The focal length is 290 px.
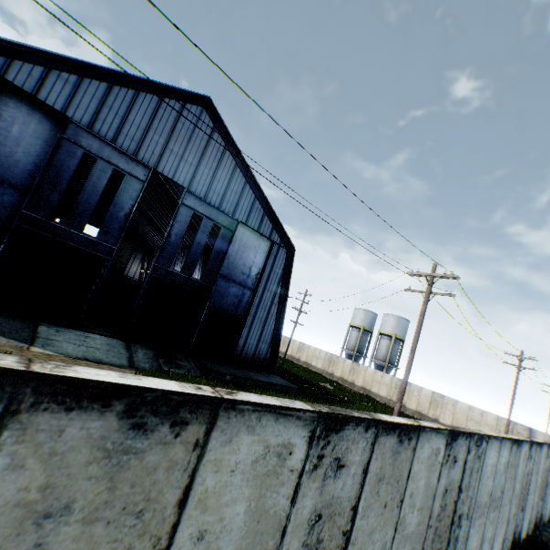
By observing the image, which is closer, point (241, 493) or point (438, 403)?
point (241, 493)

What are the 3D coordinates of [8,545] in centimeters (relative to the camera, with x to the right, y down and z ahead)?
(-139, 141, 148)

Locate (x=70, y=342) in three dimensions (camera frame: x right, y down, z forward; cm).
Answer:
(-1028, 341, 1444)

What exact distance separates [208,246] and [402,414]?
1214 inches

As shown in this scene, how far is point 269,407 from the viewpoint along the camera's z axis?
8.27 ft

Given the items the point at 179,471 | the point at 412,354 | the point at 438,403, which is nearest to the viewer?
the point at 179,471

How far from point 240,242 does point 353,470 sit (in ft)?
66.3

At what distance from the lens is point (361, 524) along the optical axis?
3.61 meters

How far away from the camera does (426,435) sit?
4591mm

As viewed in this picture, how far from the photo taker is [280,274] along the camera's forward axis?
25.4 m

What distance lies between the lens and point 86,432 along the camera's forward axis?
65.5 inches

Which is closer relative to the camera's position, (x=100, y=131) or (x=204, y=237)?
(x=100, y=131)

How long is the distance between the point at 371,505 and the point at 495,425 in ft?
112

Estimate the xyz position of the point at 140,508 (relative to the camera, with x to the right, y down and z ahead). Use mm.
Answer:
(-887, 1538, 1894)

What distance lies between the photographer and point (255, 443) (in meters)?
2.46

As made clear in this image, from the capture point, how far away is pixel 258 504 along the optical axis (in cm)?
253

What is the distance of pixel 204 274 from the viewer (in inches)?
820

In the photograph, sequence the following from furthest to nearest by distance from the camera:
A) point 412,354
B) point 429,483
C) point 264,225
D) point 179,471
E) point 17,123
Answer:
point 264,225 → point 17,123 → point 412,354 → point 429,483 → point 179,471

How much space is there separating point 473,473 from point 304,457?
572 cm

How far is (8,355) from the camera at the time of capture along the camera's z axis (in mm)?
1573

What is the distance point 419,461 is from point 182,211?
1865 centimetres

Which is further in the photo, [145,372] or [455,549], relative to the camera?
[145,372]

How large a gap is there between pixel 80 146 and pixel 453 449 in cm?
2013
